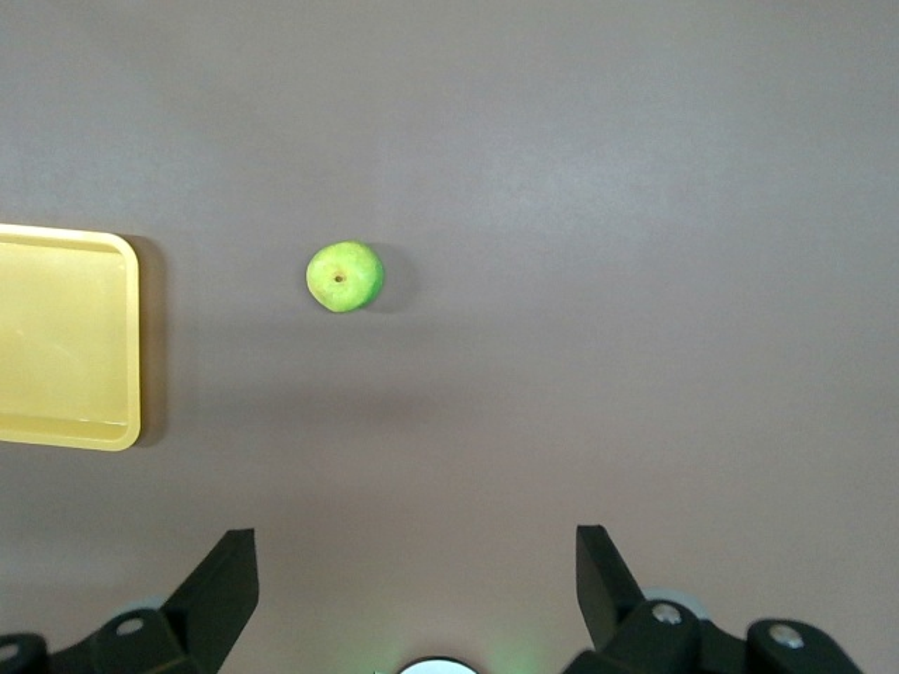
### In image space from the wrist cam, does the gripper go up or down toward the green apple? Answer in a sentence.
I'd say up.

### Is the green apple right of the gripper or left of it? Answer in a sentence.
For the green apple, it's left.

